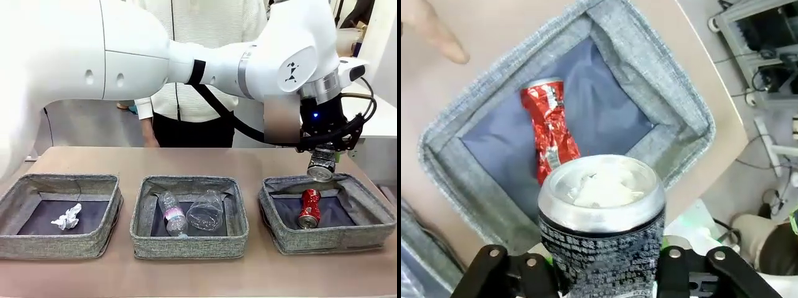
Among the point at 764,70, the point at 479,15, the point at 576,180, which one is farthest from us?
the point at 764,70

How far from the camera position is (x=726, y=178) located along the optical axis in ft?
5.46

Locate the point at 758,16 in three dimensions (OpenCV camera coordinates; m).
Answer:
(0.813, -0.674, 1.208)

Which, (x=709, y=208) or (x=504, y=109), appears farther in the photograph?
(x=709, y=208)

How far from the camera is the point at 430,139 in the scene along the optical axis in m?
0.26

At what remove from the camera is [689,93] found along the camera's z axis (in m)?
0.33

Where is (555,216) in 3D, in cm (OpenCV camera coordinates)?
(-1.5, 2.4, 9.9)

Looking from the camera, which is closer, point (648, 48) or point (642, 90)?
point (648, 48)

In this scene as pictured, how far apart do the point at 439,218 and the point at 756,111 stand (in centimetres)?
185.2

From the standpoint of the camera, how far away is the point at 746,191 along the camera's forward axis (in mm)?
1733

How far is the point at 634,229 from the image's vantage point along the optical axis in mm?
97

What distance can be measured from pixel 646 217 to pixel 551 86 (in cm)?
23.4

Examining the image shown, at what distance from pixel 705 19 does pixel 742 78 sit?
43.3 centimetres

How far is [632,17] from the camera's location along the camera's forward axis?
30.1 cm

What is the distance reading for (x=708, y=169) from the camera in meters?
0.45

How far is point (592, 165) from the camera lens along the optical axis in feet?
0.40

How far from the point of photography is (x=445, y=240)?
1.081 feet

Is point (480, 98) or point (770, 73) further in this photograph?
point (770, 73)

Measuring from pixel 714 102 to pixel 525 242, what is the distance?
14.06 inches

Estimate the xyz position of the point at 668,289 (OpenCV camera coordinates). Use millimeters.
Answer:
(23, 48, 88)

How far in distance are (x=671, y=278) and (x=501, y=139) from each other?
288mm

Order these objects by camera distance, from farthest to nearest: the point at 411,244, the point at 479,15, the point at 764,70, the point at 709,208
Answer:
1. the point at 709,208
2. the point at 764,70
3. the point at 479,15
4. the point at 411,244

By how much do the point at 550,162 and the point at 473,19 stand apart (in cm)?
20.8
